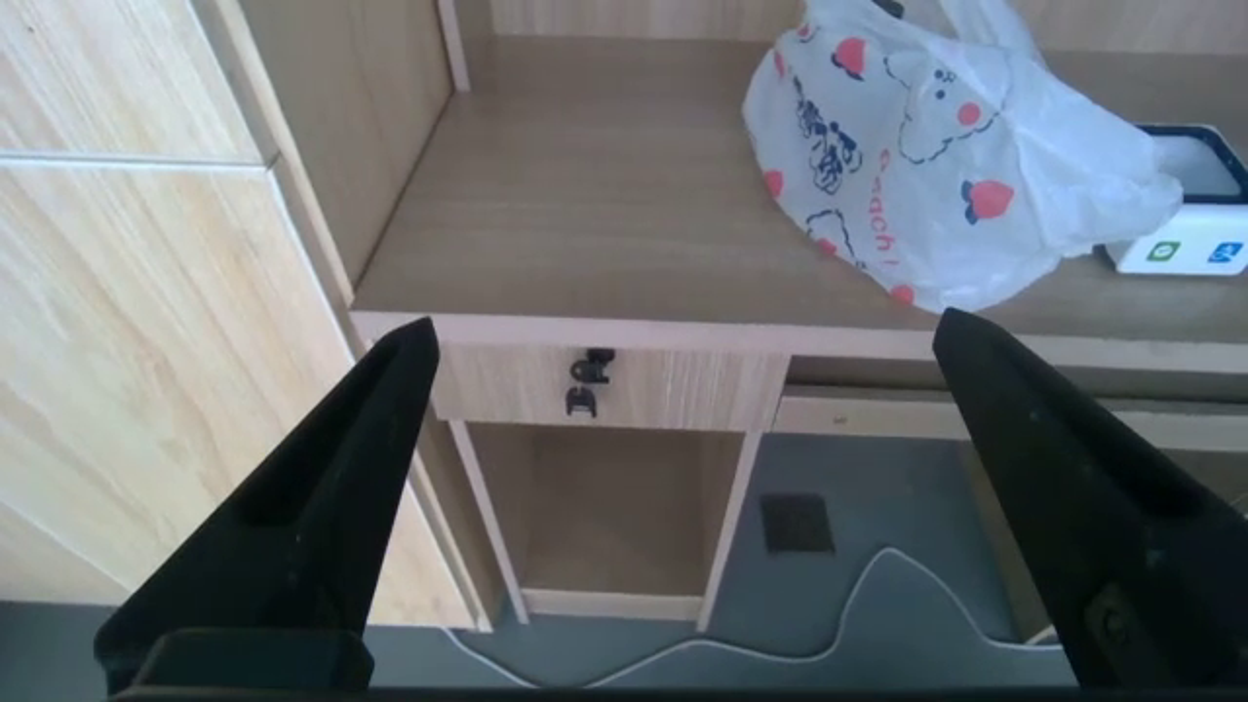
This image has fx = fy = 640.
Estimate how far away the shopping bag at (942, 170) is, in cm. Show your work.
Real size ≈ 16.1 cm
Edge pixels: (865, 272), (1036, 48)
Size in the image = √((1036 − 865)² + (272 − 48)²) = 282 px
Distance = focal length × real size / size in the image = 640 × 16.1 / 282 = 36.5 cm
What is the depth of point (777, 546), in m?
1.07
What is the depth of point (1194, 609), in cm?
6.9
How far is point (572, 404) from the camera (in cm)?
51.5
